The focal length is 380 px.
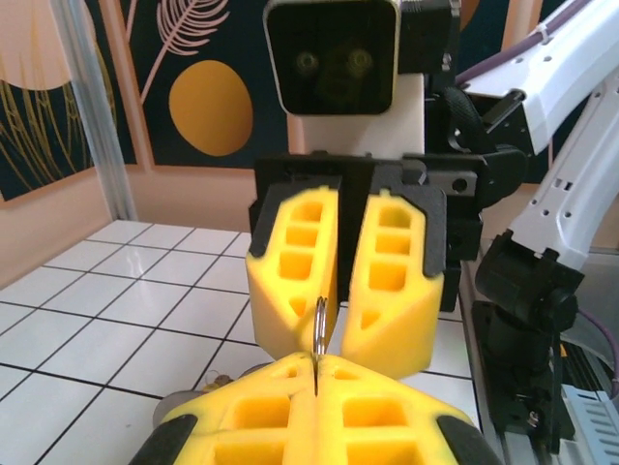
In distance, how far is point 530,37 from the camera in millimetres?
283

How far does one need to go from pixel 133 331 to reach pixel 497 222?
0.63m

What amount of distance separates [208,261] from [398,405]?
62.7 cm

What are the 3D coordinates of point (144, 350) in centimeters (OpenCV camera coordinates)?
(-20.4, 14.4, 47.6)

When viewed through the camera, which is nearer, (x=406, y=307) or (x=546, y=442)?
(x=406, y=307)

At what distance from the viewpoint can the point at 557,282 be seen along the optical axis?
1.154 feet

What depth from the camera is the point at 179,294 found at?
58.0 centimetres

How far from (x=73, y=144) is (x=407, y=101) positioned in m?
0.81

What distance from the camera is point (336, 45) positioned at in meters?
0.13

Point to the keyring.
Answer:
(319, 327)

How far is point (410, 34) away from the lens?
12.4cm

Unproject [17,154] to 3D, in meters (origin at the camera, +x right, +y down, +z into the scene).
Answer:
(-0.501, -0.138, 0.654)

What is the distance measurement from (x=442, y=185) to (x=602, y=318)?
0.50 meters

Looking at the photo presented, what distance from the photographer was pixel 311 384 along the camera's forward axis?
7.5cm

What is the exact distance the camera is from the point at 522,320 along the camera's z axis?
1.226 feet

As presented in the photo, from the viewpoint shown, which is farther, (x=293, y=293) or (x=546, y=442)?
(x=546, y=442)

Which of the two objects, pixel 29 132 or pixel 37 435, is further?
pixel 29 132

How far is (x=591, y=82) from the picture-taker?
11.10 inches
